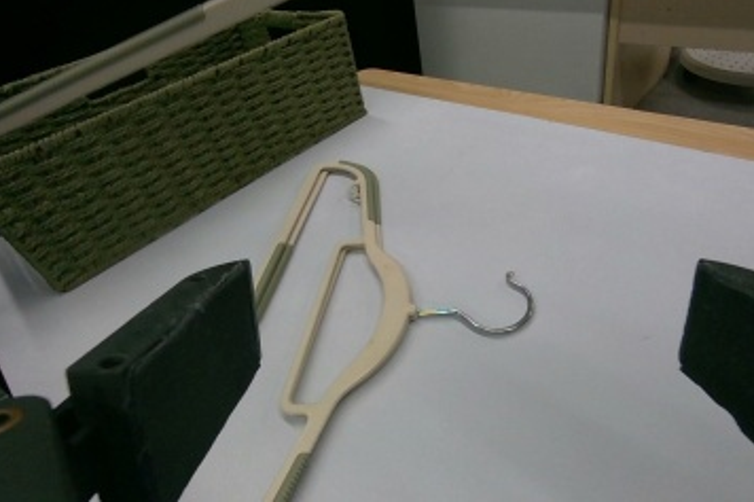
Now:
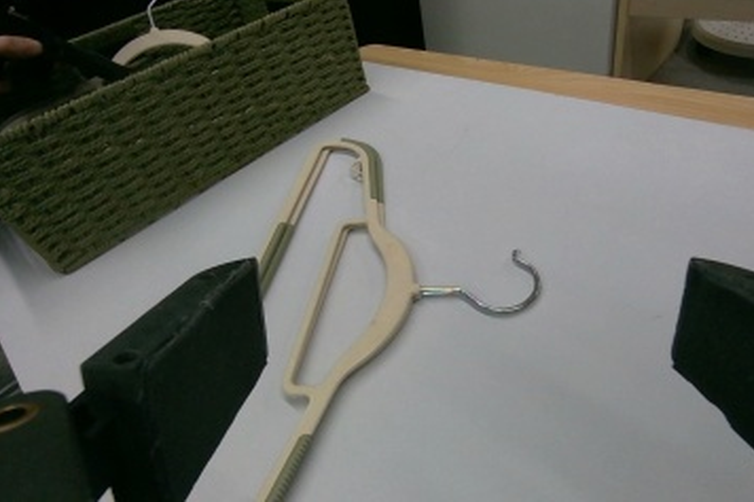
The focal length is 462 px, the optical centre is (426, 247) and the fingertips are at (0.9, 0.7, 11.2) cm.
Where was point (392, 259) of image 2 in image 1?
[389, 280]
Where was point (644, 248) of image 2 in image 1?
[635, 270]
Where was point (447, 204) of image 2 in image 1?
[443, 226]
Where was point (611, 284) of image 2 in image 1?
[602, 305]
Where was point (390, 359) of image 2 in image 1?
[388, 377]
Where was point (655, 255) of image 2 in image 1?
[645, 276]
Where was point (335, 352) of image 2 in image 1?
[333, 371]
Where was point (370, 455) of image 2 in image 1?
[368, 473]
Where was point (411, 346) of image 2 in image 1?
[409, 365]
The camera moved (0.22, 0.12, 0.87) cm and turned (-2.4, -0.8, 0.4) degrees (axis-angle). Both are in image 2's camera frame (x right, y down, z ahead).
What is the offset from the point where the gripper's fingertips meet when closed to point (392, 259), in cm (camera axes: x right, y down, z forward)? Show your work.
Match in image 1: (389, 280)
Lens distortion: small
Corrected for the turn = (389, 280) rotated by (2.4, 0.8, -0.4) degrees = (396, 261)
Disparity in x = 396 - 392 = 4 px, too small to triangulate
Depth by eye ≈ 33.3 cm
Right of the camera = (x - centre x) * depth / focal length = (392 - 426) * 33.3 / 462 = -2.5 cm
Down from the camera = (y - centre y) * depth / focal length = (259 - 247) * 33.3 / 462 = 0.9 cm
Offset = (right, down, depth) - fingertips = (-2.5, 0.9, 33.3) - (0.9, 0.7, 11.2) = (-3.4, 0.2, 22.1) cm
If I closed now, would that point be between the fingertips? no
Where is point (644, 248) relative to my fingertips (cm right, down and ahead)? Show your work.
Match in image 1: (635, 270)
Lens distortion: small
Corrected for the turn = (635, 270) rotated by (2.4, 0.8, -0.4) degrees = (643, 249)
Disparity in x = 643 - 644 = -1 px, too small to triangulate
Depth by eye ≈ 30.3 cm
Right of the camera = (x - centre x) * depth / focal length = (644 - 426) * 30.3 / 462 = 14.3 cm
Down from the camera = (y - centre y) * depth / focal length = (248 - 247) * 30.3 / 462 = 0.1 cm
Offset = (right, down, depth) - fingertips = (14.3, 0.1, 30.3) - (0.9, 0.7, 11.2) = (13.4, -0.6, 19.1) cm
If I closed now, would that point be between the fingertips? no
